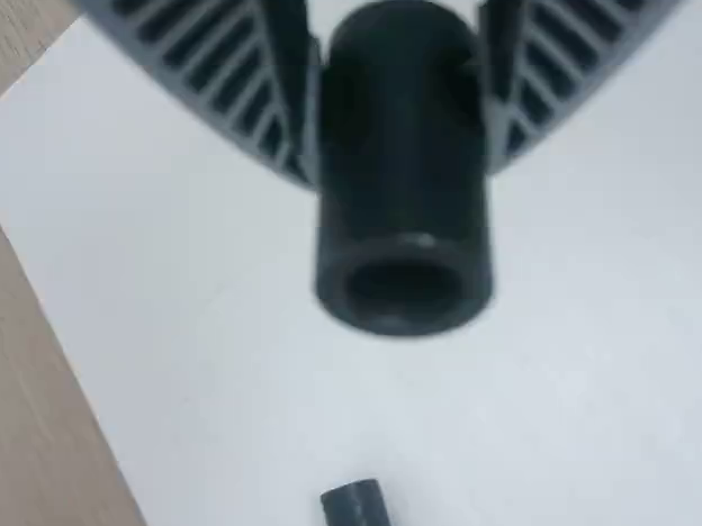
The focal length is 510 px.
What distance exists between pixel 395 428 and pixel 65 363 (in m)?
0.195

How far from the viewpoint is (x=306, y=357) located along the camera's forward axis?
31.0 centimetres

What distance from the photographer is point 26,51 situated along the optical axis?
0.261m

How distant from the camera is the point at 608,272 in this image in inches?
12.63

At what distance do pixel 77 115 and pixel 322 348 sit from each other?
18.8 cm

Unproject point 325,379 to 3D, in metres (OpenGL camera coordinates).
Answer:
(-0.016, -0.071, -0.314)

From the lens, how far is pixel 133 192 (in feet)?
0.915

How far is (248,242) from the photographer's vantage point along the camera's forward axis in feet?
0.978

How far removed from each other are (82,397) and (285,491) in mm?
128

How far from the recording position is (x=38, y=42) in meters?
0.262

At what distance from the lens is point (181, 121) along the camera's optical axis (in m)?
0.284

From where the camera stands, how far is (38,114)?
26.3 centimetres

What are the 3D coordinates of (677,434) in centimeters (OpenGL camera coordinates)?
(20.5, -10.8, -32.5)

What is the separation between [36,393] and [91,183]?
0.116 meters

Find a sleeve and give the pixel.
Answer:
(403, 257)
